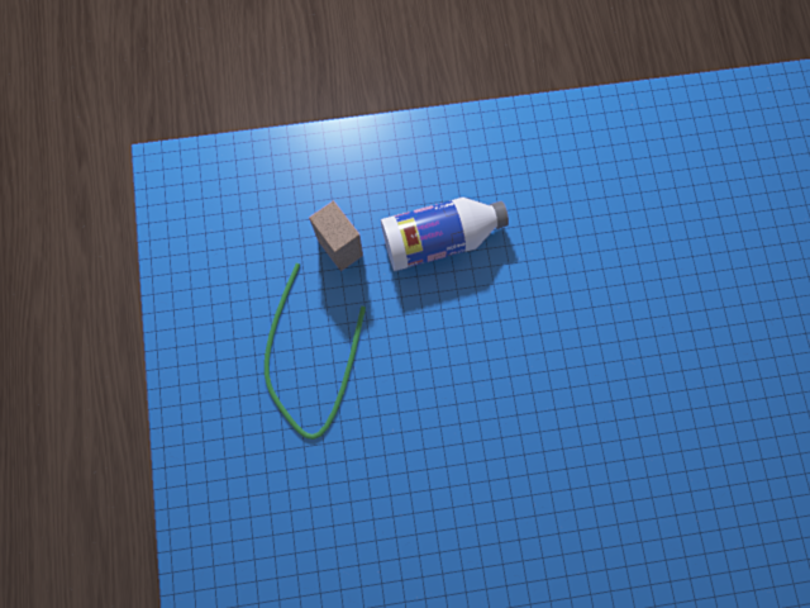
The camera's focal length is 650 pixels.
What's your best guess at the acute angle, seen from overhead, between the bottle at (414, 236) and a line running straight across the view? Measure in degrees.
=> 16
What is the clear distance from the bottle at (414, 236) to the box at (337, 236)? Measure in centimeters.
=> 2.9
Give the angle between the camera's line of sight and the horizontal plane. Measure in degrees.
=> 78
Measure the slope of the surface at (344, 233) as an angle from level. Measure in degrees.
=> 1
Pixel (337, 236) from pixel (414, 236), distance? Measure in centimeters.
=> 8.5
